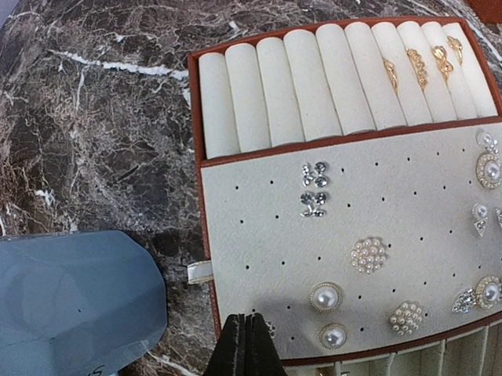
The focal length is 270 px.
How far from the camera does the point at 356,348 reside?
9.0cm

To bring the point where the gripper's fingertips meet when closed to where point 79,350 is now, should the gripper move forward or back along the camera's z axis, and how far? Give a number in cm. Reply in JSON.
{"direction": "back", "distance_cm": 2.0}

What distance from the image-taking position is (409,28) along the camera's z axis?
100 mm

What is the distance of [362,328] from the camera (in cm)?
9.2

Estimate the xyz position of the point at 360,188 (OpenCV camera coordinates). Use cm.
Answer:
(4.6, 0.0, 9.9)

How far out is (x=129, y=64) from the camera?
0.16 m

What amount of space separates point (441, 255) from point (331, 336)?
0.06 m

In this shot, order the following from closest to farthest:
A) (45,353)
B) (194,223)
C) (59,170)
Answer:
(45,353) < (194,223) < (59,170)

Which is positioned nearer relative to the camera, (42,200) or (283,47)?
(283,47)

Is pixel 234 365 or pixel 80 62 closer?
pixel 234 365

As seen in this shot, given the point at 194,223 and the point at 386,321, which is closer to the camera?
the point at 386,321

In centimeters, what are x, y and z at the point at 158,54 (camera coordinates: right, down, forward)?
(-5.7, -9.0, 15.8)

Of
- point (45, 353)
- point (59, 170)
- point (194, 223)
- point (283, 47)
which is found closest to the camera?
point (45, 353)

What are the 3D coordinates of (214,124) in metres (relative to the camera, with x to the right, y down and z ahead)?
(-0.013, -0.029, 0.118)

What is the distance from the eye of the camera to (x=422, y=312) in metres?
0.09

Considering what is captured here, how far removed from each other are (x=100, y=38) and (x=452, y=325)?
0.29m

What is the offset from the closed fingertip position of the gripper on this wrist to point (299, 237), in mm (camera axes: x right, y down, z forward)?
(21, -33, 8)

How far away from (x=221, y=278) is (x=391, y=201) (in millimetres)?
76

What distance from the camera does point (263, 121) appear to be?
11.3 centimetres

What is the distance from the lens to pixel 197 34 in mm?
153

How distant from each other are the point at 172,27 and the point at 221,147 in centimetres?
11.1

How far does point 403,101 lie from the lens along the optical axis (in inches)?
3.94

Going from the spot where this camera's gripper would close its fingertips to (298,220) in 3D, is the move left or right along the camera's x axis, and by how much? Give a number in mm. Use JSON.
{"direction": "right", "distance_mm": 21}

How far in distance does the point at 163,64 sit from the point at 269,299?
0.489 feet

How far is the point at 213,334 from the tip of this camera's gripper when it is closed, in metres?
0.05

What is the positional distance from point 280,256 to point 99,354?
85 millimetres

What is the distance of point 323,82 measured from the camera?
108mm
